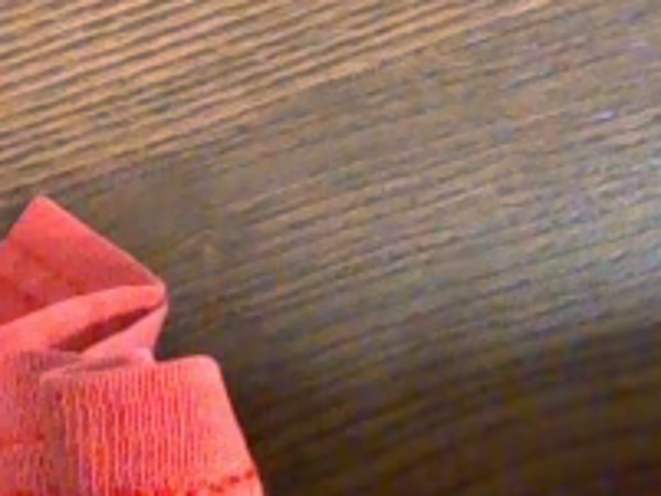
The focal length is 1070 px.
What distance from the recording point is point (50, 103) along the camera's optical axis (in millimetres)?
175

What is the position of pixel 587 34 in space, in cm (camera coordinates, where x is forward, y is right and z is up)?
(19.0, 4.3, 3.6)

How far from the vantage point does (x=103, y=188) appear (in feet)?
0.58

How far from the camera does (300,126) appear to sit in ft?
0.60

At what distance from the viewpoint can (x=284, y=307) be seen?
181 mm

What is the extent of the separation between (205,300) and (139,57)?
43mm

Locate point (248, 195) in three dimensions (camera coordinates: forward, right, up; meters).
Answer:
(0.180, -0.015, 0.009)

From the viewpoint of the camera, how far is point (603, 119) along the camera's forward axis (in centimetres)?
19.0

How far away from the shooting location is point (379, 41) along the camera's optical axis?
0.604 ft

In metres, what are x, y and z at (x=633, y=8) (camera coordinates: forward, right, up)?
(0.191, 0.050, 0.041)

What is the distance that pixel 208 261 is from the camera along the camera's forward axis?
0.588 ft

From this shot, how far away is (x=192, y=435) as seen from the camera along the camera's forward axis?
0.09m

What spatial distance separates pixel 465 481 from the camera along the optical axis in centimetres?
18.6
